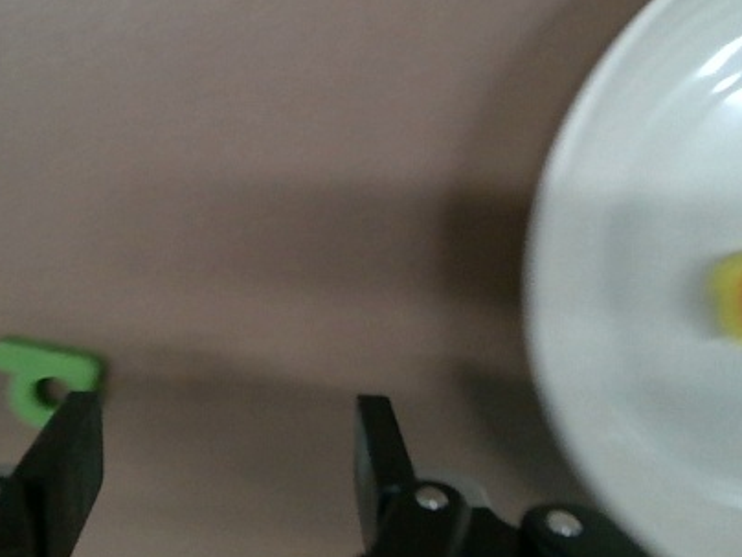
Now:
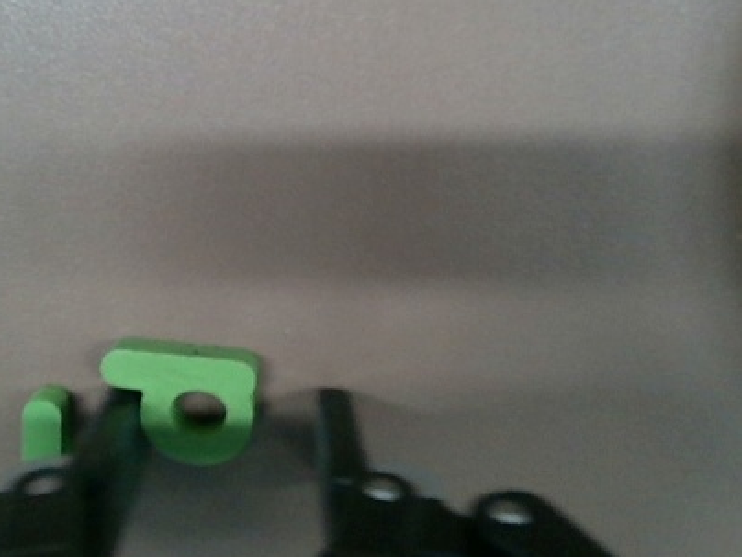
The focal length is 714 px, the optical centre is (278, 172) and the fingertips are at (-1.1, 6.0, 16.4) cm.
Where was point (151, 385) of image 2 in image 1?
[19, 371]
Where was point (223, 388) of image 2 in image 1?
[72, 377]
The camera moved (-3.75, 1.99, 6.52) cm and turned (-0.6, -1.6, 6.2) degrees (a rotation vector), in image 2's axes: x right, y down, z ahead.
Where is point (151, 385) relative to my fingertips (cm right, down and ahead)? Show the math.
Same point in image 1: (19, 371)
Lens distortion: small
Without the rotation = (19, 371) rotated by (0.6, 1.6, -6.2) degrees = (64, 387)
Shift in x = 64 - 151 = -87 px
Pixels from centre = 64 - 278 = -214 px
Depth = (focal length * move right - pixels from centre * move ahead) / shift = (714 * (-3.75) - (-214) * 6.52) / (-87) = (-2677.5 - (-1395.28)) / (-87) = -1282.22 / (-87) = 14.7 cm
Right of the camera = (x - centre x) * depth / focal length = (151 - 278) * 14.7 / 714 = -2.6 cm
Down from the camera = (y - centre y) * depth / focal length = (385 - 172) * 14.7 / 714 = 4.4 cm
From the fingertips = (right, down, depth) - fingertips = (-2.6, 4.4, 14.7) - (-1.1, 6.0, 16.4) = (-1.5, -1.6, -1.7) cm
Is that point where the fingertips would close? maybe
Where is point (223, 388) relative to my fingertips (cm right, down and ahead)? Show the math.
Same point in image 1: (72, 377)
Lens distortion: small
Without the rotation = (72, 377) rotated by (0.6, 1.6, -6.2) degrees = (117, 387)
Shift in x = 117 - 223 = -106 px
Pixels from centre = 117 - 278 = -161 px
Depth = (focal length * move right - pixels from centre * move ahead) / shift = (714 * (-3.75) - (-161) * 6.52) / (-106) = (-2677.5 - (-1049.72)) / (-106) = -1627.78 / (-106) = 15.4 cm
Right of the camera = (x - centre x) * depth / focal length = (223 - 278) * 15.4 / 714 = -1.2 cm
Down from the camera = (y - centre y) * depth / focal length = (388 - 172) * 15.4 / 714 = 4.7 cm
From the fingertips = (right, down, depth) - fingertips = (-1.2, 4.7, 15.4) - (-1.1, 6.0, 16.4) = (-0.1, -1.3, -1.0) cm
Is that point where the fingertips would close? maybe
